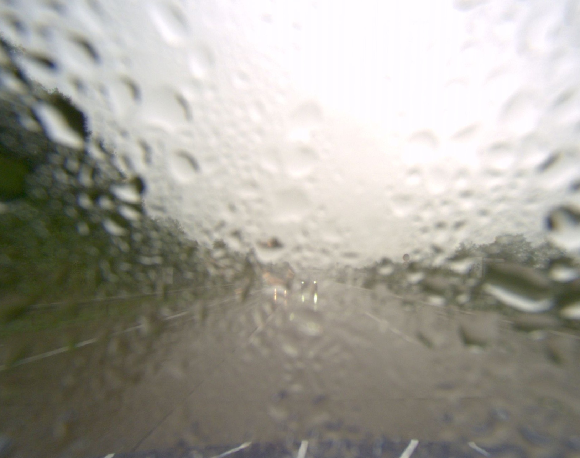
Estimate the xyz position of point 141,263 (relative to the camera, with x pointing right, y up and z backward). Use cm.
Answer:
(-1407, -348, -3135)

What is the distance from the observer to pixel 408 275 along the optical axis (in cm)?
2458

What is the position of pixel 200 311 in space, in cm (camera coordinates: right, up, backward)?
(-445, -413, -1592)

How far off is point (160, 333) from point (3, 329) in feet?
20.8

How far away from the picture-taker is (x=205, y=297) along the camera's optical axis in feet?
85.4

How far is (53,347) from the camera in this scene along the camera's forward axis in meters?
8.07

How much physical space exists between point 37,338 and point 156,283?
2093 cm

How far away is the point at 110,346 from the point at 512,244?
63965 millimetres

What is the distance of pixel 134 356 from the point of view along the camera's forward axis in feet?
22.6

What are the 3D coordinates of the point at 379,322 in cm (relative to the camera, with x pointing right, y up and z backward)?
(305, -319, -1056)

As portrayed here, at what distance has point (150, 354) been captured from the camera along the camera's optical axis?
703cm

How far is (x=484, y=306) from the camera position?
1243cm

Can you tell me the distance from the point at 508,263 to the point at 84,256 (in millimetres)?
41885

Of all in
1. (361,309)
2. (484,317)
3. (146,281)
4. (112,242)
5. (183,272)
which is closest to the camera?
(484,317)

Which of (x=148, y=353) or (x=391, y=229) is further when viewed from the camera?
(x=391, y=229)

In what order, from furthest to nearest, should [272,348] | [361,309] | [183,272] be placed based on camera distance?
[183,272]
[361,309]
[272,348]

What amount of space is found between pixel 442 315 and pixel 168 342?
31.3 ft

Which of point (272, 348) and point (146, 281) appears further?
point (146, 281)

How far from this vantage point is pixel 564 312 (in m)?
8.80

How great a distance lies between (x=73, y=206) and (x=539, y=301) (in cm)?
4486

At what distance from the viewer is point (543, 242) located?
157ft

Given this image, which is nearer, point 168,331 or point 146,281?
point 168,331

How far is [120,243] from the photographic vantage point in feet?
105
